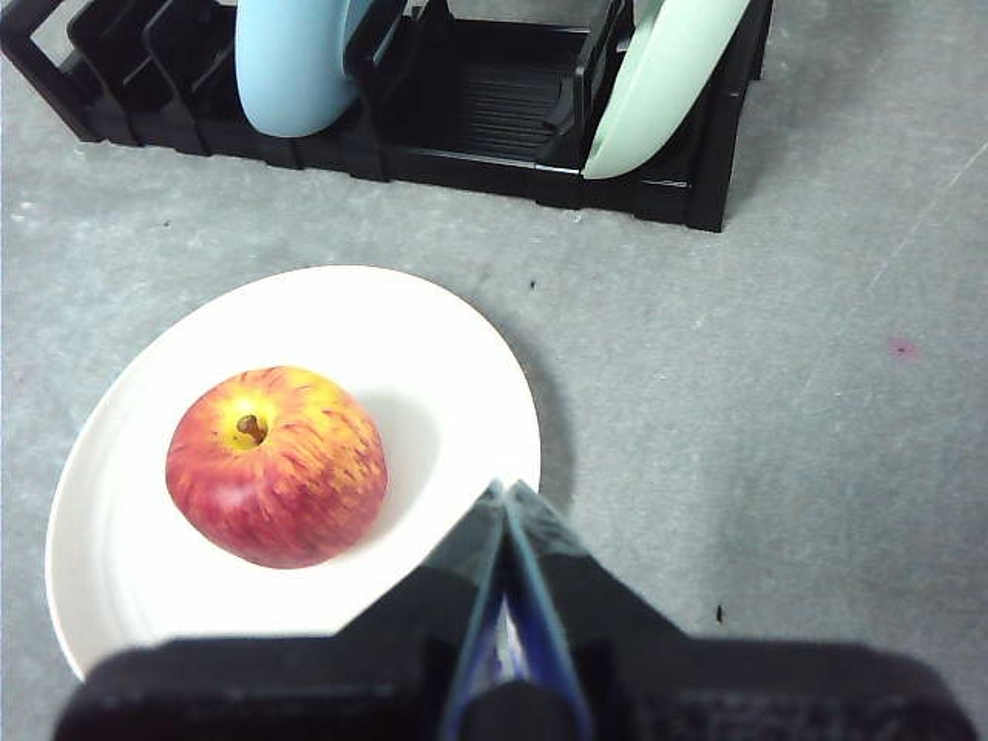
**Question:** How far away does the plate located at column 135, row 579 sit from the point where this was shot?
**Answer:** Approximately 28.2 cm.

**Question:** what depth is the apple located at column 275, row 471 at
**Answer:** Around 23.1 cm.

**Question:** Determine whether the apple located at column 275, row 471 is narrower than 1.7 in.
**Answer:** Nope.

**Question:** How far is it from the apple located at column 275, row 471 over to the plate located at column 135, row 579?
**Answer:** It comes to 10.3 cm.

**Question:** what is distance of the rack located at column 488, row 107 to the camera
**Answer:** 39.2 cm, roughly.

